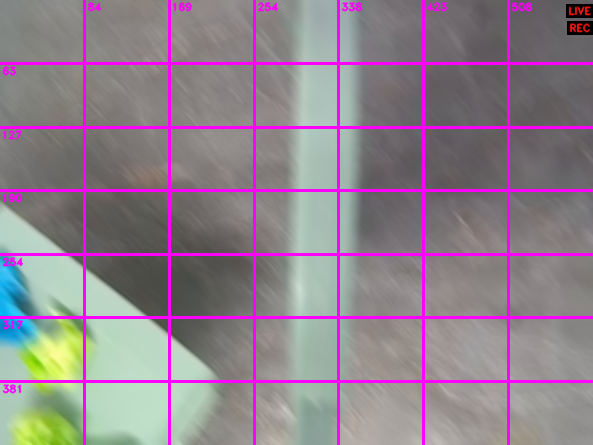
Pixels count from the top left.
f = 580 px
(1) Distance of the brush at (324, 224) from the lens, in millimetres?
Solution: 93
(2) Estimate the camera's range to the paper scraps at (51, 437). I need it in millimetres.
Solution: 214
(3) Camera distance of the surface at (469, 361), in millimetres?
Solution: 238
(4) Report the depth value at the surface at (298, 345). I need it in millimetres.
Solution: 98
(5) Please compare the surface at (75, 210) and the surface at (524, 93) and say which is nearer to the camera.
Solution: surface at (524, 93)
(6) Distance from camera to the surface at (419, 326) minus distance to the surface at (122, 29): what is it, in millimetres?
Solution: -53
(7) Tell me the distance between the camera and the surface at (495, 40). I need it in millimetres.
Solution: 248
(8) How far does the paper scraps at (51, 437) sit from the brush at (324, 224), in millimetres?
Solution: 174
